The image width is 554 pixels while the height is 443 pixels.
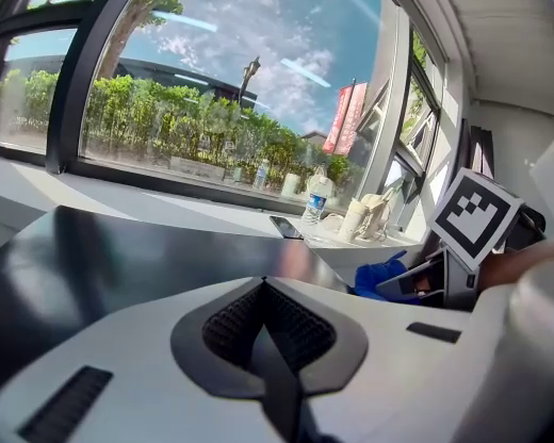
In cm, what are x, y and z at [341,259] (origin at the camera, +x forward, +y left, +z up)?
(68.0, -27.7, -16.6)

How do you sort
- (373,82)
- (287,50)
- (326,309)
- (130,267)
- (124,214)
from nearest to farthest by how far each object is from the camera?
(326,309) → (130,267) → (124,214) → (287,50) → (373,82)

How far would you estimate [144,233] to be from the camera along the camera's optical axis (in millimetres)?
169

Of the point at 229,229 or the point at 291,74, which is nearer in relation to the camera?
the point at 229,229

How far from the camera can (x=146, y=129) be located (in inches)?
18.24

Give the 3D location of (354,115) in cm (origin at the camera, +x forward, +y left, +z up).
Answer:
(88.9, -53.0, 68.6)

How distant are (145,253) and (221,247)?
97 mm

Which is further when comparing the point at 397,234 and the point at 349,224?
the point at 397,234

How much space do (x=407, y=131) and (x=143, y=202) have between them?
200.0 centimetres

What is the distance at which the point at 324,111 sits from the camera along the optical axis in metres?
0.783

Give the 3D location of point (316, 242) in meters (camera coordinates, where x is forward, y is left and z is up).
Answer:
(0.613, -0.152, -0.080)

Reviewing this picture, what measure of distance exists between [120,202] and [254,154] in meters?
0.585

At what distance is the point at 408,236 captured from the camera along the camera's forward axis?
58.39 inches

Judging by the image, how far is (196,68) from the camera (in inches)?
17.02

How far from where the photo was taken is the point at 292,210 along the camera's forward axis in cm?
83.2

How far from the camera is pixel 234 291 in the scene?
0.093 meters

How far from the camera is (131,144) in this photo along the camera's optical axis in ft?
1.508

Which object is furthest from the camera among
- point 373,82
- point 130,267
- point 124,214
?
point 373,82

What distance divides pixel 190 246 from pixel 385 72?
1663 millimetres

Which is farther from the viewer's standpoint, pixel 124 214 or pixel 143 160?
pixel 143 160

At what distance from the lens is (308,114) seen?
0.750 meters

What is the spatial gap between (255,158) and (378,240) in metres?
0.854

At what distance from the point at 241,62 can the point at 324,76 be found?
48.2cm
